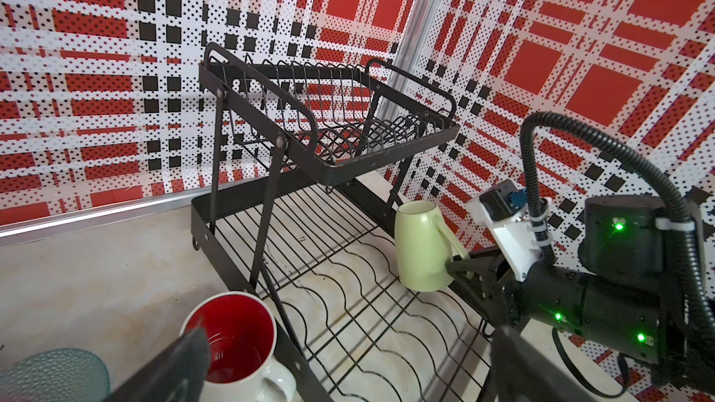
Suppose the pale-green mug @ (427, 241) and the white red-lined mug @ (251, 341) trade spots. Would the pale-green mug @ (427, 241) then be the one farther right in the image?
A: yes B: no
B

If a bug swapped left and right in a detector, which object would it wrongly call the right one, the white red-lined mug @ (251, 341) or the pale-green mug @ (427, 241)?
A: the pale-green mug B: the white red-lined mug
B

